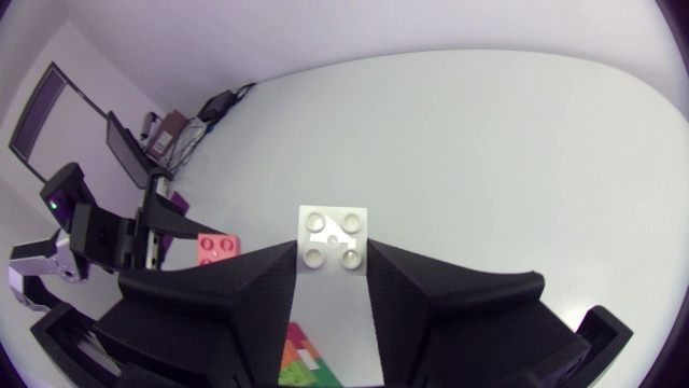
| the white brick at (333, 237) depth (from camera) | 4.4 in |
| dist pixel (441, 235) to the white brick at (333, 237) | 7.8 in |
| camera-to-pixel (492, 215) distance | 9.4 in |
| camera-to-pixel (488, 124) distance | 11.8 in |
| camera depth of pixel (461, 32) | 15.5 in |
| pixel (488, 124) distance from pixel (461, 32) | 9.8 in |
